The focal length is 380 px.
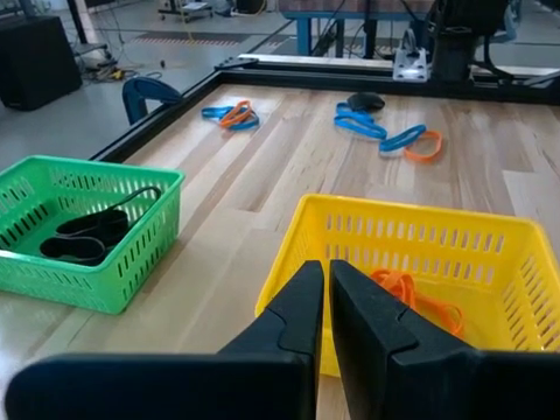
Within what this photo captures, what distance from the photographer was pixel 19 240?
1.041ft

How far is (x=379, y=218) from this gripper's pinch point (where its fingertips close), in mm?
155

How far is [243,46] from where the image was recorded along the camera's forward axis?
427.2 cm

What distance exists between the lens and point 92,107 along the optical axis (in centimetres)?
308.2

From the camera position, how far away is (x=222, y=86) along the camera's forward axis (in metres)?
0.633

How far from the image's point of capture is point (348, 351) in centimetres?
8.1

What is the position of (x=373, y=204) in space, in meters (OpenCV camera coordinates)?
(0.063, -0.004, 0.250)

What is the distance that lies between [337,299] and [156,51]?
4705 mm

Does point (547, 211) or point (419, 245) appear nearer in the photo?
point (419, 245)

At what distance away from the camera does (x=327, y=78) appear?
59.4 centimetres

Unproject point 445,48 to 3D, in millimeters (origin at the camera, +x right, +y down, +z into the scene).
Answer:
(234, -230, 527)

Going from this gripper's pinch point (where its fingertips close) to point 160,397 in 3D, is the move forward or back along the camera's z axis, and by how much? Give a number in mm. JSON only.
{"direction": "back", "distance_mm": 73}

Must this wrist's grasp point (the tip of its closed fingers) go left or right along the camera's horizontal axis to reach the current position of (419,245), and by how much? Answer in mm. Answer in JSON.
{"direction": "right", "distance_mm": 81}

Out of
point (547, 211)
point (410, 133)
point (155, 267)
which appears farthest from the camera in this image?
point (410, 133)

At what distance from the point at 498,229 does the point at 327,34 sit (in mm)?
2381

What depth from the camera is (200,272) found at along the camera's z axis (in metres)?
0.289

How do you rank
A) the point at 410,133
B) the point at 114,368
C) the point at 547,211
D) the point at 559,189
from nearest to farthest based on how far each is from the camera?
the point at 114,368 → the point at 547,211 → the point at 559,189 → the point at 410,133

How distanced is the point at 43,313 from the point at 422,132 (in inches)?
16.42

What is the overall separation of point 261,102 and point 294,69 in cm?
13.1

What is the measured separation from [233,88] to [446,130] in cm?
34.2

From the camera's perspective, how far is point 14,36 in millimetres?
2871

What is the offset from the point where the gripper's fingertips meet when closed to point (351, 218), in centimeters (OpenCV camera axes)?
(3.5, -1.4, 15.1)

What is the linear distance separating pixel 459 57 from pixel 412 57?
0.410ft

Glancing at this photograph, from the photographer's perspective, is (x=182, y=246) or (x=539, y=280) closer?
(x=539, y=280)

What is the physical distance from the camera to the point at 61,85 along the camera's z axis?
331.6 cm

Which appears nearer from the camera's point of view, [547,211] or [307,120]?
[547,211]

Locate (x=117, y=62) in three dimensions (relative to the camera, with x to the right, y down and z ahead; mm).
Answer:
(-1656, -1504, 3901)
